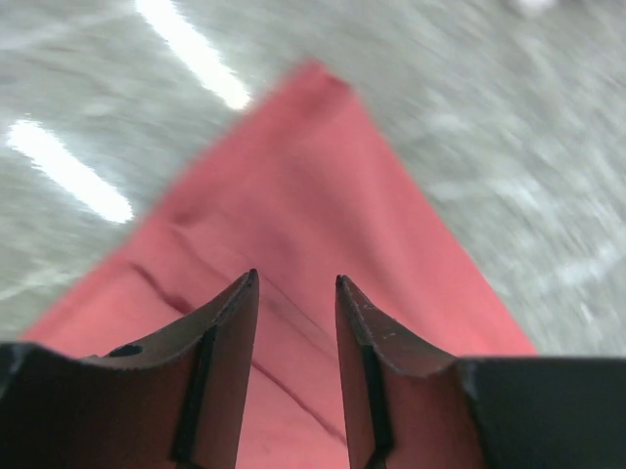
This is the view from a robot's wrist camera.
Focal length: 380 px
how far do the fingers have to go forward to get to the cloth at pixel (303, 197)
Answer:
Only counting the approach direction, the cloth is forward of the fingertip plane by 7.7 centimetres.
